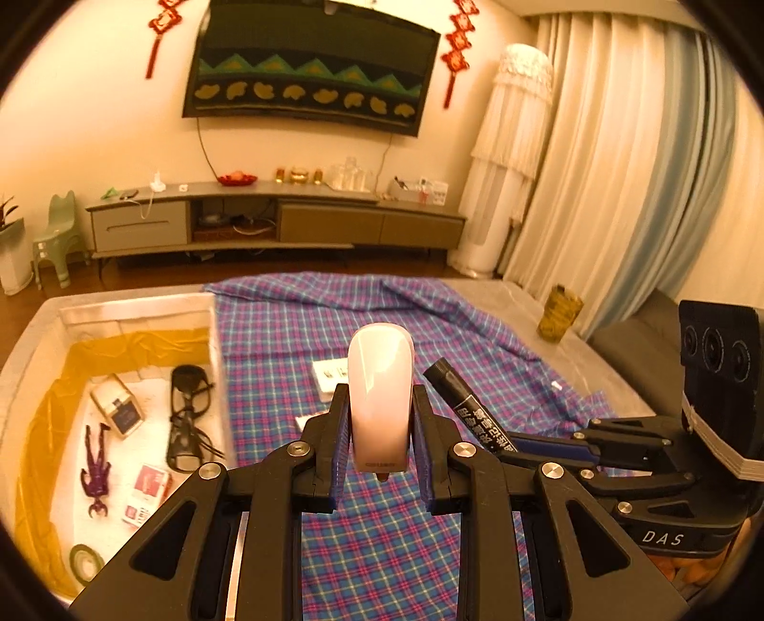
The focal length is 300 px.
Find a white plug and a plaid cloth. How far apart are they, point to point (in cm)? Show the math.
White plug: at (380, 354), depth ≈ 10.9 cm
Plaid cloth: at (377, 559), depth ≈ 19.6 cm
Difference in the image plane ≈ 20.2 cm
Depth difference = 19.6 - 10.9 = 8.7 cm
Straight-line distance = √(difference in the image plane² + depth difference²) = √(20.2² + 8.7²) = 22.0 cm
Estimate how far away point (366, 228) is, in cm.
155.7
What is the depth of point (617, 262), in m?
1.249
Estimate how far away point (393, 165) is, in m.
1.754
